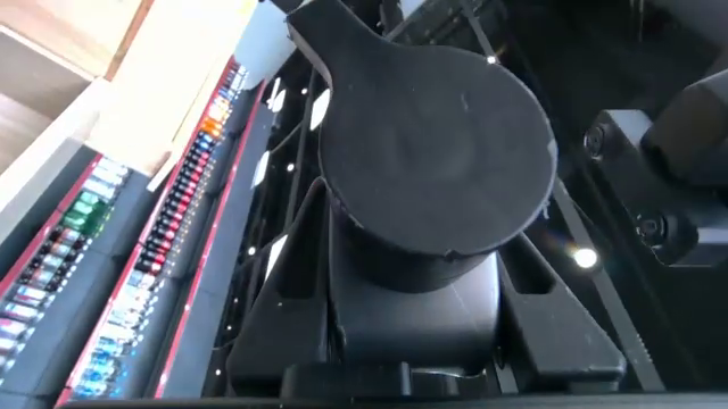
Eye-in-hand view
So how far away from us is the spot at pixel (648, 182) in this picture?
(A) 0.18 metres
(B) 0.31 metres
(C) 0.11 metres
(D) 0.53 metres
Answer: A
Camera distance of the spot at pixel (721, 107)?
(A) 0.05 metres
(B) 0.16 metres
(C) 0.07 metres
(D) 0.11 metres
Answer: B
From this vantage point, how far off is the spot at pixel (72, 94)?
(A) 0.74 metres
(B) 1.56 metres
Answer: A
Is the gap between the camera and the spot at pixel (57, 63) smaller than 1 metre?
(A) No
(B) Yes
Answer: B
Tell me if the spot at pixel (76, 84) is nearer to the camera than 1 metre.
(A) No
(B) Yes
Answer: B
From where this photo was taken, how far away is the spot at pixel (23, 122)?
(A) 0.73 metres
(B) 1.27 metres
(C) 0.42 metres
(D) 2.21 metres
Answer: A
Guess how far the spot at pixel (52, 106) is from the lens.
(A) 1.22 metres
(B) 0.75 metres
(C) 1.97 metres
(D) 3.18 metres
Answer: B
